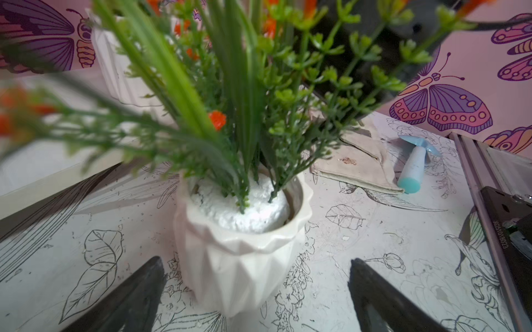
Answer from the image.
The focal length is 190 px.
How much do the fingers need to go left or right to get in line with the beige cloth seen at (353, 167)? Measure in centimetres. Right: 15.5 cm.
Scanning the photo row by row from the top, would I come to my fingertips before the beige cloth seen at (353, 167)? No.
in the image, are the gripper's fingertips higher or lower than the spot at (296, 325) Higher.
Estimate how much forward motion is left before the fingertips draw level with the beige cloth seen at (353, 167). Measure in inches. 7.9 in.
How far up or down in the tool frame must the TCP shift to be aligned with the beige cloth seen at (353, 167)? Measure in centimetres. Down: 5.3 cm.
